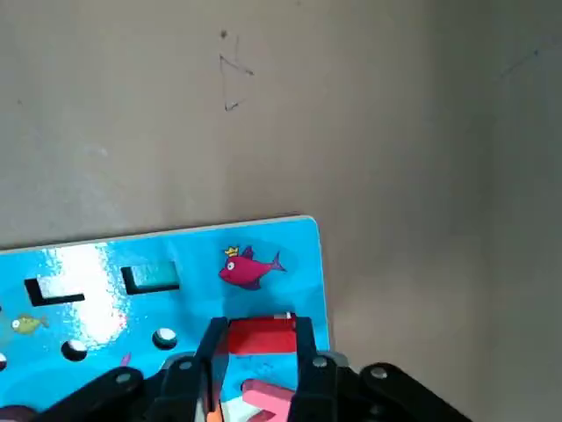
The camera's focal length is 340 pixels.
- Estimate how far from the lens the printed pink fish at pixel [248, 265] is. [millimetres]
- I'd say 163 mm.
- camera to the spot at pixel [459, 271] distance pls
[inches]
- It's roughly 6.8 in from the lens.
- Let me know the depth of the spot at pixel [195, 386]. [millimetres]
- Approximately 97 mm.
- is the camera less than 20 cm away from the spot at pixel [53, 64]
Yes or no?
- yes
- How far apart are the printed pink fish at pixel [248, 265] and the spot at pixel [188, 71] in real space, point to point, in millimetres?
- It comes to 90 mm.
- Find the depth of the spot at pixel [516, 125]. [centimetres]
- It's roughly 15.6 cm from the lens.
